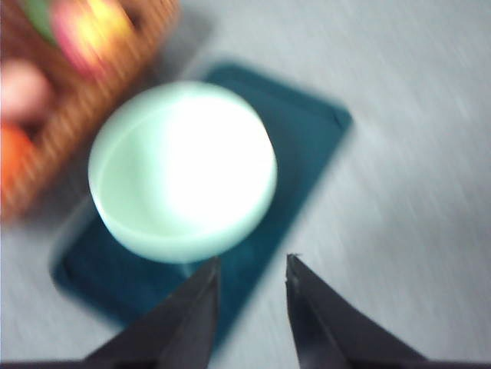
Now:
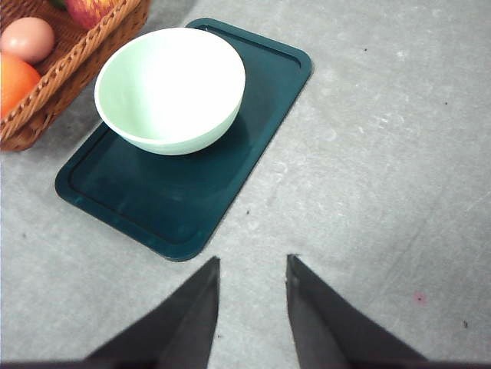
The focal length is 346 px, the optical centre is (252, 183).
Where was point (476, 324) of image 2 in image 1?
out of view
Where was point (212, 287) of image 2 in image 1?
on the gripper
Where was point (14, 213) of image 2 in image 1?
[6, 300]
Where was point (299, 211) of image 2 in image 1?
hidden
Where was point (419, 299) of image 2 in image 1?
out of view
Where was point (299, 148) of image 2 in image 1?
[334, 226]
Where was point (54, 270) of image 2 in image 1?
out of view
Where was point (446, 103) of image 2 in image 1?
out of view
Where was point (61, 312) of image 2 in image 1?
out of view
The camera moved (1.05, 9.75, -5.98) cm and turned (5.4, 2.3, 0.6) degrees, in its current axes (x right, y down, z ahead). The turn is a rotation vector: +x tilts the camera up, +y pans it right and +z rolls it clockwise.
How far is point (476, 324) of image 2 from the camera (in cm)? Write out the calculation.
Match in image 1: out of view, so can't triangulate
Depth ≈ 27.1 cm
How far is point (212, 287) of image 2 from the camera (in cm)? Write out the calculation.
Match in image 1: it moves with the camera, so can't triangulate
Depth ≈ 10.3 cm
